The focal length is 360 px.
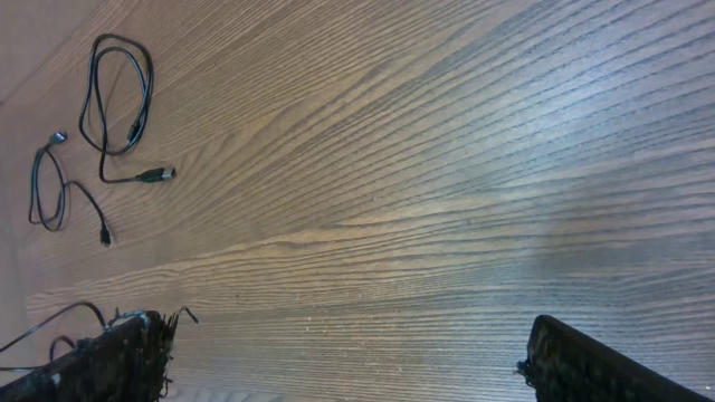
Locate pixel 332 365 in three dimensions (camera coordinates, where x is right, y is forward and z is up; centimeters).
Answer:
(-2.1, 34.2, -15.8)

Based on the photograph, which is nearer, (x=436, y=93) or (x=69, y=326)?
(x=436, y=93)

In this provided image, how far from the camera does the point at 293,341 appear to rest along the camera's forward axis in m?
0.365

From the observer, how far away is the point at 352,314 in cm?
32.7

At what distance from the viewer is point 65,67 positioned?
0.566 m

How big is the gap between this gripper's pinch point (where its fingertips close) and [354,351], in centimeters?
25.6

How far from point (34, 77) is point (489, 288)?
2.622ft

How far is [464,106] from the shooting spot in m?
0.267

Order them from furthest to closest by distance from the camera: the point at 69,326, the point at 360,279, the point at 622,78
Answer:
the point at 69,326 → the point at 360,279 → the point at 622,78

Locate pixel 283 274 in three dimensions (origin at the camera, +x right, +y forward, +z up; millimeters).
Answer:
(-72, 365, -76)

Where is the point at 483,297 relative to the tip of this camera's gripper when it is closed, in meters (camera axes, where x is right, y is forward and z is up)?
(0.096, 0.174, -0.038)

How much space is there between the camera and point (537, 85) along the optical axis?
24.2cm

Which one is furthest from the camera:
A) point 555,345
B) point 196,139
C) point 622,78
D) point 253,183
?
point 196,139

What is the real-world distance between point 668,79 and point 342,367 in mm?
324

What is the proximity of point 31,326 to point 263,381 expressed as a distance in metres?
0.613

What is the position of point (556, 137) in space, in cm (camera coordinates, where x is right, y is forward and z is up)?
(13.4, 23.8, 4.1)

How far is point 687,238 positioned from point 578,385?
0.198 metres

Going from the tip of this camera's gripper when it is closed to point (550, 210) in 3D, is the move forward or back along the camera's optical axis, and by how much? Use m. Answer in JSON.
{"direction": "forward", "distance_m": 0.149}

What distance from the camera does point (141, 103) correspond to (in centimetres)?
47.1

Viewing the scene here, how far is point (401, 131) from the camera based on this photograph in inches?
11.53

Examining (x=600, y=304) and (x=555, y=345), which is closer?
(x=555, y=345)

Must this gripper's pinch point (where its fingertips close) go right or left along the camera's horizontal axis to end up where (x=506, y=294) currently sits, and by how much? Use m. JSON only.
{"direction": "right", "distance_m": 0.110}

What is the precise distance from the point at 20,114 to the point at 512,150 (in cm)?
84.2

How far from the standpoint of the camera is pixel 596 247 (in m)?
0.232

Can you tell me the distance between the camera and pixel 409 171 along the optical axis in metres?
0.292

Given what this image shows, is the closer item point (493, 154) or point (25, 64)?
point (493, 154)

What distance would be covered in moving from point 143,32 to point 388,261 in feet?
1.400
